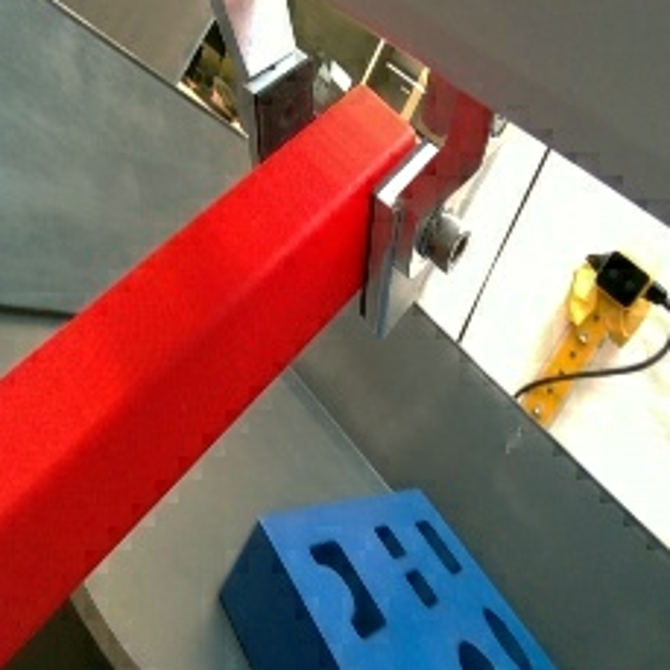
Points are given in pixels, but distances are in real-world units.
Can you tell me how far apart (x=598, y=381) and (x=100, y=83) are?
1.924ft

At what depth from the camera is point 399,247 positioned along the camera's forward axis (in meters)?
0.119

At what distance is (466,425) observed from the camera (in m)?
0.528

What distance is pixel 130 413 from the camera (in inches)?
3.51

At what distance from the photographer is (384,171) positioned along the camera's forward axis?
0.119m

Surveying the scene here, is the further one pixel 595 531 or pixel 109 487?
pixel 595 531

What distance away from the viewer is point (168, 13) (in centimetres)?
111.1

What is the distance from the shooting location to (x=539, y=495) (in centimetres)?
49.6

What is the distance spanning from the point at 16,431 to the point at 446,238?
10.0 cm

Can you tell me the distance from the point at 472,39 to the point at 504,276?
597 millimetres

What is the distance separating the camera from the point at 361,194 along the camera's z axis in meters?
0.116

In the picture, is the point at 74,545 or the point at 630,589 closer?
the point at 74,545

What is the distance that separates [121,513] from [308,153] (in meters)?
0.079

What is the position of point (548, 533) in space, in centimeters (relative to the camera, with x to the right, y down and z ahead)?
(22.4, 15.7, 48.7)

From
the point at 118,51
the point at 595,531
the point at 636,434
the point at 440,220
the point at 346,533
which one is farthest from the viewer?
the point at 636,434

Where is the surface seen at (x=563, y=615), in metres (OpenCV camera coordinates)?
(0.232, 0.214, 0.471)

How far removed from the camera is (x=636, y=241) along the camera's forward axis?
1.837 ft

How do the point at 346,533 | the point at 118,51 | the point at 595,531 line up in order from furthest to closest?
the point at 595,531 → the point at 118,51 → the point at 346,533

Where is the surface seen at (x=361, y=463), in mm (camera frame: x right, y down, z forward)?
(30, 113, 538)

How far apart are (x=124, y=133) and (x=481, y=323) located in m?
0.469

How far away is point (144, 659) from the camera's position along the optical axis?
0.718 feet

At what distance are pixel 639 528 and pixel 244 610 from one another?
409mm

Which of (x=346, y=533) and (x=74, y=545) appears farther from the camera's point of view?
(x=346, y=533)
